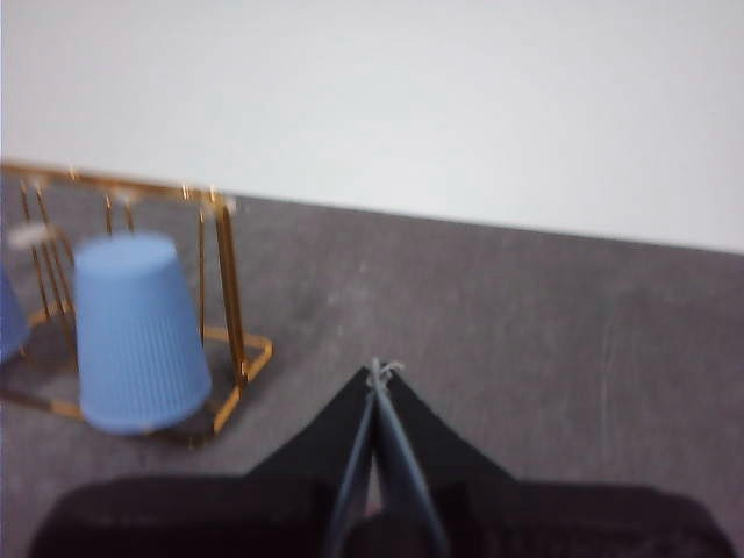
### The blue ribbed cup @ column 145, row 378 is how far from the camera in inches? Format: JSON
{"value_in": 13}

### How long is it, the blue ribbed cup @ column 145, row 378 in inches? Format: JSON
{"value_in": 5}

